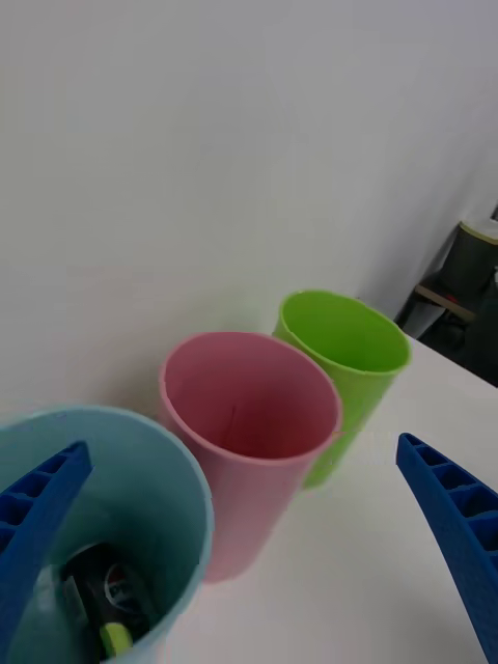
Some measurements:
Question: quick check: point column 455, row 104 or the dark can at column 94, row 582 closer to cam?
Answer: The dark can at column 94, row 582, it seems.

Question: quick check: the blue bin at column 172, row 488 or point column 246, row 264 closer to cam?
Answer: The blue bin at column 172, row 488, it seems.

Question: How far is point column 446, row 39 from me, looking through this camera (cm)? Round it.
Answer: Roughly 66 centimetres.

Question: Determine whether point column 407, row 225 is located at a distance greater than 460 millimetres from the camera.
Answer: yes

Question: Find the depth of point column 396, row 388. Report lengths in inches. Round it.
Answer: Maybe 31 inches.

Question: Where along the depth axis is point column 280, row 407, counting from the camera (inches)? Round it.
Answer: It's roughly 18 inches from the lens.

